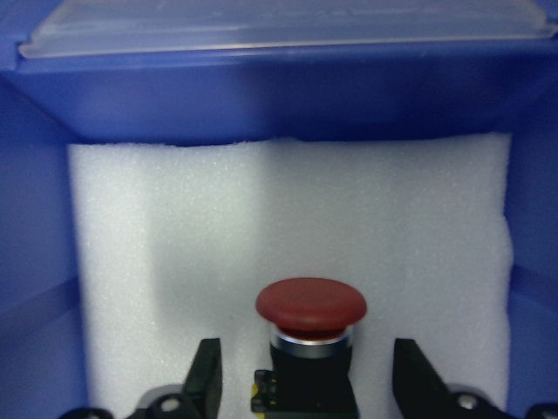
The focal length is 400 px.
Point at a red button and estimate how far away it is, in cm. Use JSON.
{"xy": [307, 307], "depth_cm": 13.1}
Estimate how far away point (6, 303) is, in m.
0.123
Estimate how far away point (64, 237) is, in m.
0.153
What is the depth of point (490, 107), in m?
0.143
